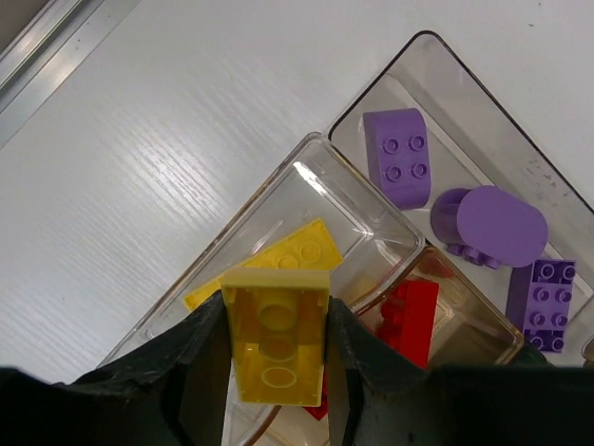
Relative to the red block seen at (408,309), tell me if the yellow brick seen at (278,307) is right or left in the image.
Left
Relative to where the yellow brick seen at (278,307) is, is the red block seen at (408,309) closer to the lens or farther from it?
Farther
